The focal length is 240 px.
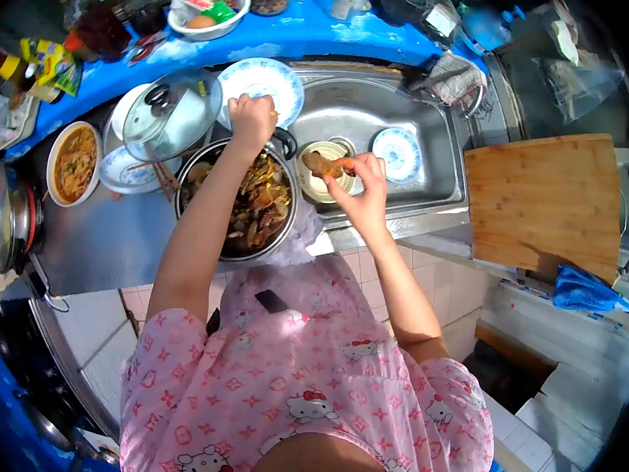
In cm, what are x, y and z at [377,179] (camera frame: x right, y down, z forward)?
(8.7, -7.7, 31.5)

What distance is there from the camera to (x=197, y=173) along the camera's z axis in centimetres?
40.7

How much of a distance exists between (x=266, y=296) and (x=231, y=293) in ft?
0.45

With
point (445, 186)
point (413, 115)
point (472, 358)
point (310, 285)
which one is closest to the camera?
point (310, 285)

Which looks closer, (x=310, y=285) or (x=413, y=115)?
(x=310, y=285)

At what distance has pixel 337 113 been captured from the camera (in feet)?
2.39

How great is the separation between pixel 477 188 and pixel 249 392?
2.545ft

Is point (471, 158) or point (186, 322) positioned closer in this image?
point (186, 322)

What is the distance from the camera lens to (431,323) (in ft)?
1.13

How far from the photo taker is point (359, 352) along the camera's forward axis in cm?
27.9

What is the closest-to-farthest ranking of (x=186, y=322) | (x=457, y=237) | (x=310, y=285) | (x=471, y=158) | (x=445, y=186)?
(x=186, y=322), (x=310, y=285), (x=471, y=158), (x=445, y=186), (x=457, y=237)

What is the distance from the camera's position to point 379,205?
327 millimetres

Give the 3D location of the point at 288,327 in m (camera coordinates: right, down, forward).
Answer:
(-0.036, 0.129, 0.322)

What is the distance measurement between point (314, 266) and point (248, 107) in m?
0.38

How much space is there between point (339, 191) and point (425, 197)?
0.57 m

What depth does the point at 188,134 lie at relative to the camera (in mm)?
393

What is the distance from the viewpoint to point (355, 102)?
694 millimetres

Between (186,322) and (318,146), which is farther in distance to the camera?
(318,146)

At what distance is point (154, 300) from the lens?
0.764 feet

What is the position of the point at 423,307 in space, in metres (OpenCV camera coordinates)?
(0.177, 0.113, 0.346)

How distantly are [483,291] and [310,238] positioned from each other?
2.12 meters

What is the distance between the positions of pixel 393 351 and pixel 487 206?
59.6 centimetres

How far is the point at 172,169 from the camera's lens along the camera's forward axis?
43.2 cm
